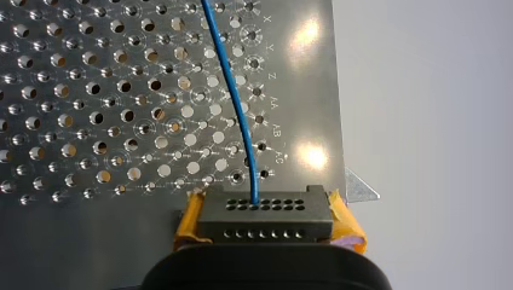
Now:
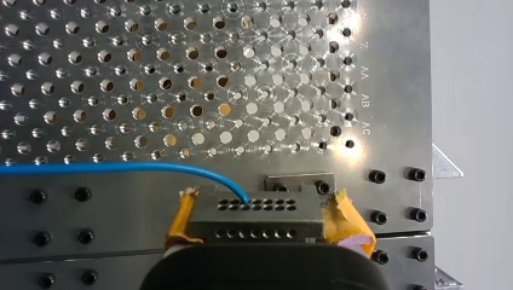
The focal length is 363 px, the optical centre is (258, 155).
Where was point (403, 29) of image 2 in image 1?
[310, 60]
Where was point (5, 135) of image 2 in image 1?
out of view
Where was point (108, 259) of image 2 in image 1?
out of view
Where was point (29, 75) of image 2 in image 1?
out of view
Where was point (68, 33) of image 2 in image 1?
out of view
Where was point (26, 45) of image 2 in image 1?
out of view
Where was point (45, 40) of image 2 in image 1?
out of view
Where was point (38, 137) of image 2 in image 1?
out of view
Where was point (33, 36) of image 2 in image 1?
out of view
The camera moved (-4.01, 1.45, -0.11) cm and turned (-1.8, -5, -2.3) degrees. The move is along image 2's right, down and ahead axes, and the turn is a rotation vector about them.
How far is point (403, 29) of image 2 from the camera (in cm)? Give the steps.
In image 1: (310, 60)
Lens distortion: small
Without the rotation = (310, 60) rotated by (1.8, 5, 2.3) degrees = (348, 49)
Shift in x = 348 - 403 = -55 px
Pixels from centre = 348 - 258 = 90 px
Depth = (focal length * move right - pixels from centre * move ahead) / shift = (363 * (-4.01) - 90 * (-0.11)) / (-55) = (-1455.63 - (-9.9)) / (-55) = -1445.73 / (-55) = 26.3 cm
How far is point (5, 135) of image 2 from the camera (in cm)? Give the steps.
In image 1: out of view, so can't triangulate
Depth: about 25.2 cm
